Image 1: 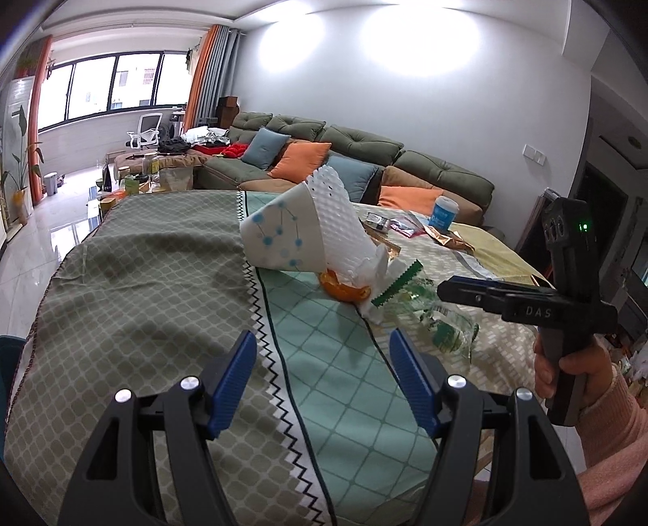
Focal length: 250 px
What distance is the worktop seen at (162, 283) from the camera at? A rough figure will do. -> Somewhere near 0.19 metres.
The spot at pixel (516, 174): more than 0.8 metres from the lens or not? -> Yep.
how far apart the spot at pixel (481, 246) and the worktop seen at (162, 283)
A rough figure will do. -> Somewhere around 0.64 metres.
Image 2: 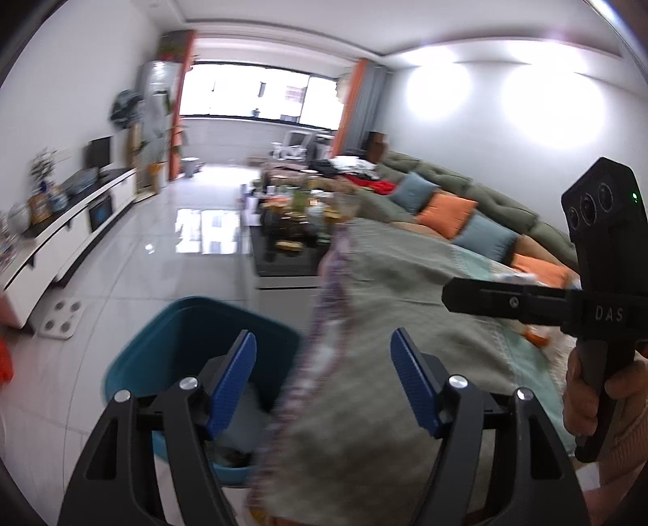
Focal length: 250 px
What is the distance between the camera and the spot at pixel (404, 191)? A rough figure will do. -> The camera is 2.25 metres from the spot at pixel (404, 191).
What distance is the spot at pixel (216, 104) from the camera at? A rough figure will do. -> The spot at pixel (216, 104) sits about 3.59 metres away.
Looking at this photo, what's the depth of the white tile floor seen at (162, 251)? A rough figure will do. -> Depth: 1.51 metres.
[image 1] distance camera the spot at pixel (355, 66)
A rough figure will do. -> Somewhere near 1.73 metres.
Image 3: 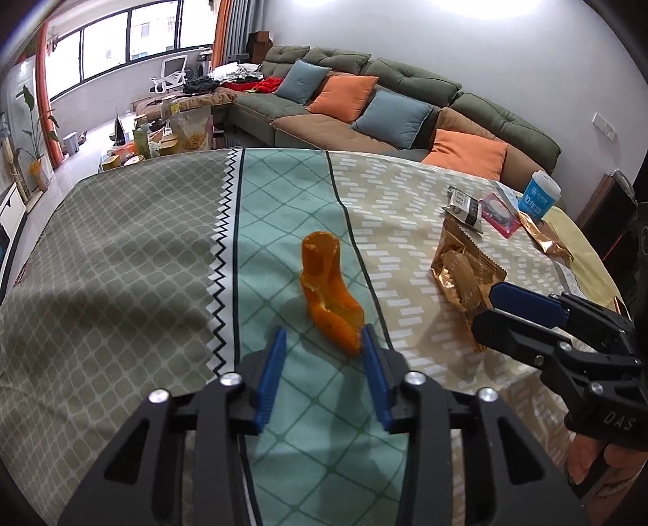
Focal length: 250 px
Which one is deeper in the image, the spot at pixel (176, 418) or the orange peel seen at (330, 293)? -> The more distant is the orange peel seen at (330, 293).
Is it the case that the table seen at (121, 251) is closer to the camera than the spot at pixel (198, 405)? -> Nope.
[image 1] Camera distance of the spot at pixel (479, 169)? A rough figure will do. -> That's 1.43 metres.
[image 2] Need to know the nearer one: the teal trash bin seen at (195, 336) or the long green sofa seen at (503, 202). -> the teal trash bin
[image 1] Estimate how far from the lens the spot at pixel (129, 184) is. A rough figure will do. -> Estimated at 0.84 metres.
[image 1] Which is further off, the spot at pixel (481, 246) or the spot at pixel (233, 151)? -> It's the spot at pixel (233, 151).
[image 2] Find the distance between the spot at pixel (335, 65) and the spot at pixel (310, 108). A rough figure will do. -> Approximately 1.05 metres.
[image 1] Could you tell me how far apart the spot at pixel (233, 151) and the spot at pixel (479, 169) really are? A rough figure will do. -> About 2.21 metres, straight-line.
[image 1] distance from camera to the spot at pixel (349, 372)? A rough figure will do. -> It's roughly 0.18 metres from the lens.
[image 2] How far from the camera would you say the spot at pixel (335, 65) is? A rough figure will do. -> Depth: 3.59 metres.
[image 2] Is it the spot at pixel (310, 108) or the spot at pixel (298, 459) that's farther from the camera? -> The spot at pixel (310, 108) sits farther back.
